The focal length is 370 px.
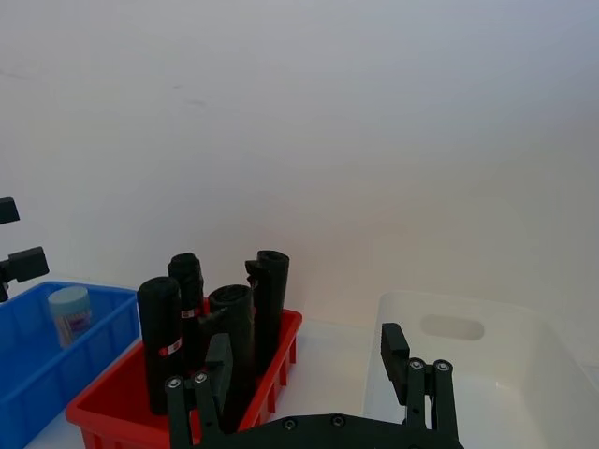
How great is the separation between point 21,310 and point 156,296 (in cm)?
31.3

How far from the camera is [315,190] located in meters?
0.558

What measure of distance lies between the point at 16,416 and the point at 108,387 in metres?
0.088

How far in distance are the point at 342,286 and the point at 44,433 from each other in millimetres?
421

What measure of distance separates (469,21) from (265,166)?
32.6 cm

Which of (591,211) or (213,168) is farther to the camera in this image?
(213,168)

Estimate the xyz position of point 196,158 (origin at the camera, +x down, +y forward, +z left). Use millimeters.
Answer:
(-108, 598, 165)

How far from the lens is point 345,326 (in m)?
0.607

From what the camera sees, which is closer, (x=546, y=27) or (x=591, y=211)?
(x=546, y=27)

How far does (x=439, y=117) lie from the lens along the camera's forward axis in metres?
0.474

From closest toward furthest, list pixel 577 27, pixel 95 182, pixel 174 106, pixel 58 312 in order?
1. pixel 577 27
2. pixel 58 312
3. pixel 174 106
4. pixel 95 182

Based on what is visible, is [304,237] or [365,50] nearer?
[365,50]

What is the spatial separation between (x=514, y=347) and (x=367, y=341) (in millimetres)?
198

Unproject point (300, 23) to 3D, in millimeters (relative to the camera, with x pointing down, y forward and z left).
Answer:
(-269, 490, -4)

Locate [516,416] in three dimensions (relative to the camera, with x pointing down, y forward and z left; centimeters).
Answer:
(21.9, 41.6, -24.9)

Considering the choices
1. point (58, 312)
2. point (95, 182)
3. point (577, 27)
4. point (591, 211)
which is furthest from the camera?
point (95, 182)

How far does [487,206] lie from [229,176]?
0.380 m

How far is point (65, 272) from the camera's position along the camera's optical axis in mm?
770

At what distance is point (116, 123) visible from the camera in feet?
2.026

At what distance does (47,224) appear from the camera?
73.9 centimetres

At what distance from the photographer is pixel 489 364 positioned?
47.1 centimetres

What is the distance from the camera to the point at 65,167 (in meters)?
0.675

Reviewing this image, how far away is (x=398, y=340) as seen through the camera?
15.1 centimetres
